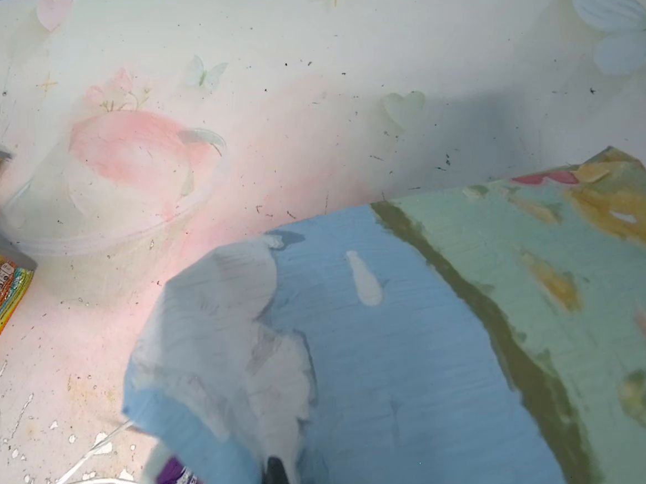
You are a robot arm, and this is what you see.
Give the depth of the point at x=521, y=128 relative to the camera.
Maybe 34.2 cm.
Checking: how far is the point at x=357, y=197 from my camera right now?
33.7 cm, roughly.
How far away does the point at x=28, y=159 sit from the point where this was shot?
Estimated at 37.2 cm.
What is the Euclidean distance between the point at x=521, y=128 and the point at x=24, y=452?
51.3 cm
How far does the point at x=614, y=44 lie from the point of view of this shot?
Around 35.3 cm.
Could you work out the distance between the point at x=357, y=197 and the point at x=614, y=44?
22.6 cm or so.
